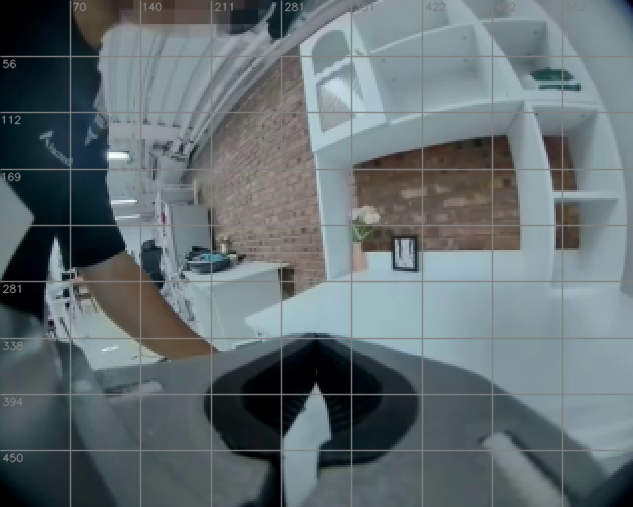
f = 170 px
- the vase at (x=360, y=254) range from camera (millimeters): 803
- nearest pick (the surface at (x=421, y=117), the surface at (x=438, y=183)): surface at (x=421, y=117)
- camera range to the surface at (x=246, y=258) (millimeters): 1796
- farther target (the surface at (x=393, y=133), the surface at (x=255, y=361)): surface at (x=393, y=133)
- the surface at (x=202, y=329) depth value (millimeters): 1448
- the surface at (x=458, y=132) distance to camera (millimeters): 429
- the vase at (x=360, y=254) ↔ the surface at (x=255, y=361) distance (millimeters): 772
